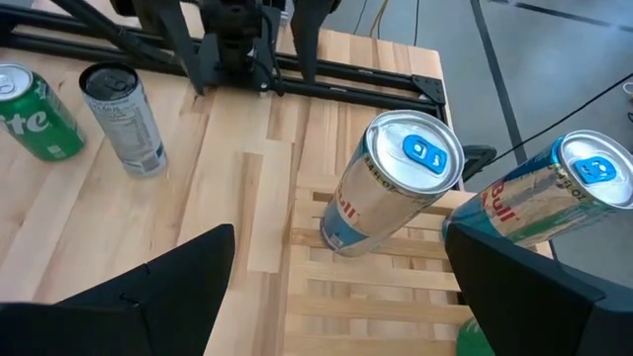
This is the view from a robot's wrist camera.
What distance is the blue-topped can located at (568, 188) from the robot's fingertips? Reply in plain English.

Looks like 15.2 centimeters.

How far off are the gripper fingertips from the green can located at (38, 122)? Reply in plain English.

Something like 42.5 centimeters.

